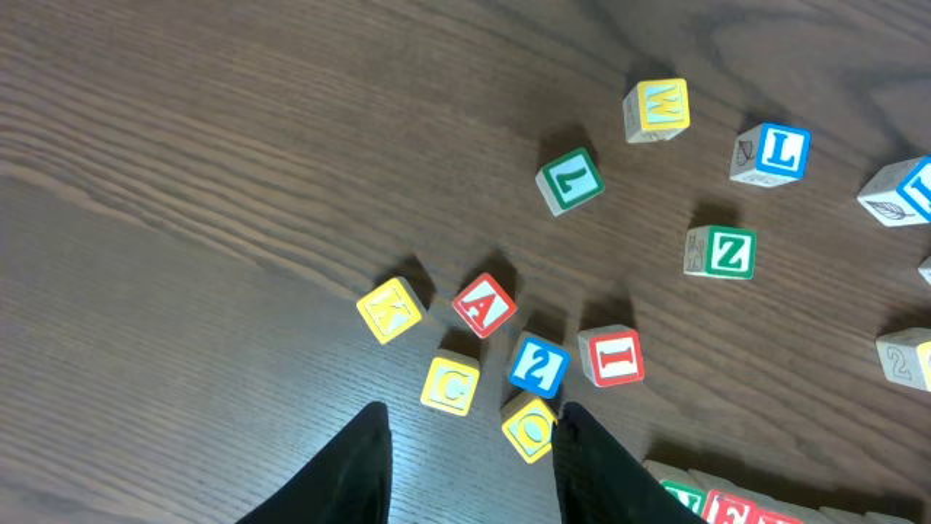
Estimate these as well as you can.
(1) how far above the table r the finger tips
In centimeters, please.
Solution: 22.0 cm
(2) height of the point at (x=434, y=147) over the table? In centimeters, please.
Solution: 0.0 cm
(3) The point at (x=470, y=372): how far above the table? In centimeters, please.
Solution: 3.0 cm
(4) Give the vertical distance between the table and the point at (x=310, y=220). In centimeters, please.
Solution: 0.0 cm
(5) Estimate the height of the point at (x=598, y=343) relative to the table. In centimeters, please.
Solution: 3.0 cm
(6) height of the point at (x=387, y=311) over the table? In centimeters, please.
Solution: 3.1 cm
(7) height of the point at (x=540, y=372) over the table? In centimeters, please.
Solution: 3.0 cm
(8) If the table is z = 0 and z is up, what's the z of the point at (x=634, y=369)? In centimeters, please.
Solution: 3.0 cm
